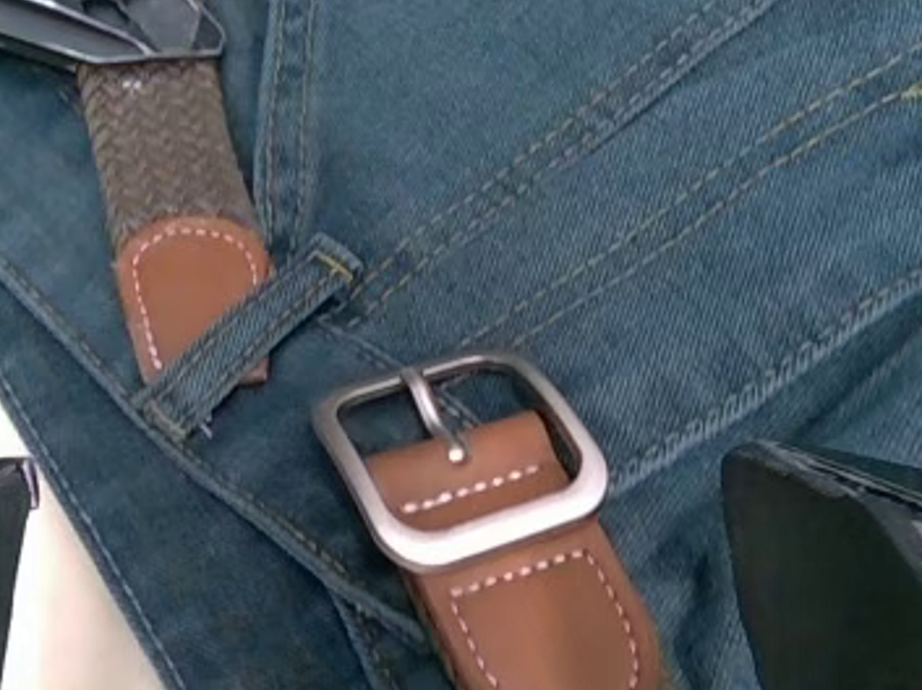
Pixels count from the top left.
Can you estimate how wide the silver buckle @ <413, 550> actually is? [centimetres] Digits only.
4.0
Range to the silver buckle @ <413, 550>? [centimetres] Digits only.
15.5
